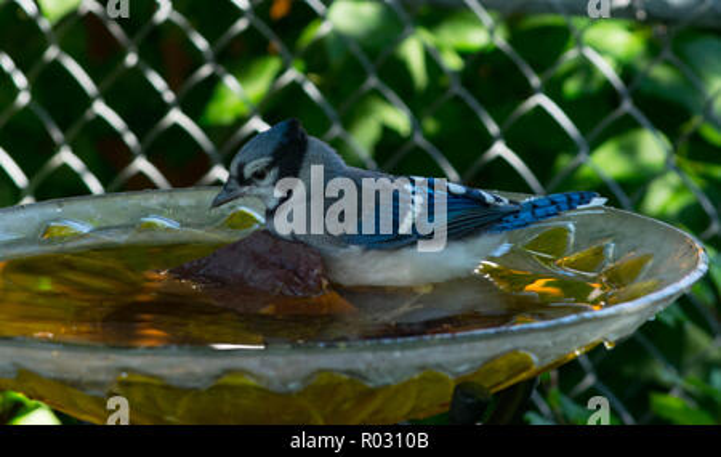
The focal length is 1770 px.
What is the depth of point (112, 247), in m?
1.077
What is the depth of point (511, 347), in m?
0.844
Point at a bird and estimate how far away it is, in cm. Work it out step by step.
Pixel: (391, 244)
Edges: (225, 183), (603, 202)
Size in the image = √((603 − 225)² + (202 − 183)²) = 378 px
True size ≈ 22.5 cm
Distance = focal length × true size ÷ size in the image = 1770 × 22.5 ÷ 378 = 105.4 cm
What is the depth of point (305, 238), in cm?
105.4
